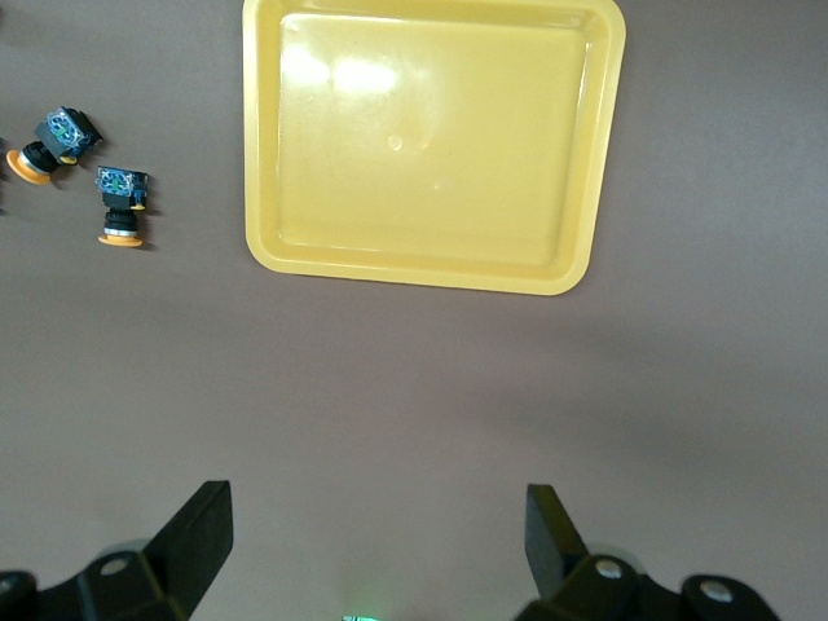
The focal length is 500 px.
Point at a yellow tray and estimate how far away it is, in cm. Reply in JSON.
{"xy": [427, 142], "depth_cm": 48.3}
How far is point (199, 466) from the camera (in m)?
0.60
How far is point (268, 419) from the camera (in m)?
0.57
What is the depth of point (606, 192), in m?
0.48
